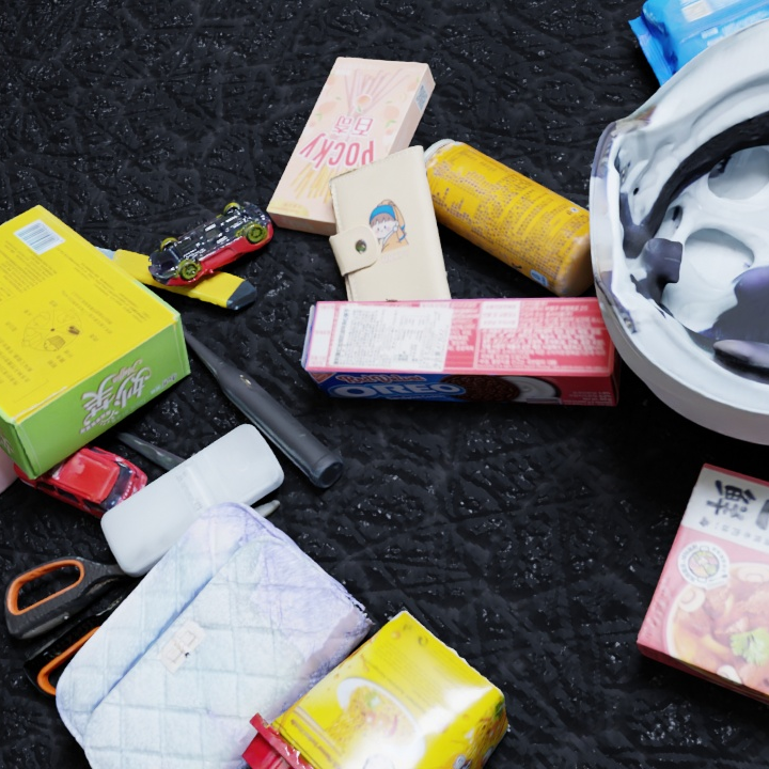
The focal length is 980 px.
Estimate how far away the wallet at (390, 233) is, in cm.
71.9
